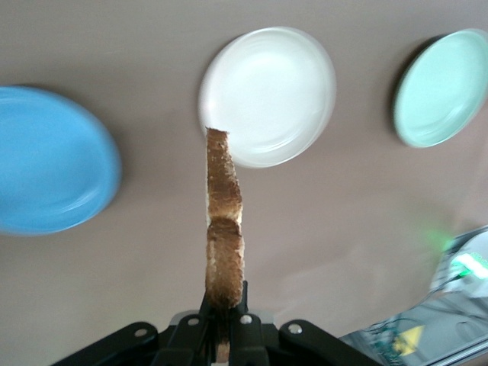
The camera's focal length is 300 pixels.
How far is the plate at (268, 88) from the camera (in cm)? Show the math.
True size: about 19.8 cm
Opposite edges: (226, 46), (312, 142)
Apparent size = sqrt((312 - 226)^2 + (142 - 46)^2) = 129 px
Distance from the camera = focal length * true size / apparent size = 300 * 19.8 / 129 = 46.0 cm
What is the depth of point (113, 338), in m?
0.105
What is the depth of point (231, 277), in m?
0.124
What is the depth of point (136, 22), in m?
0.352
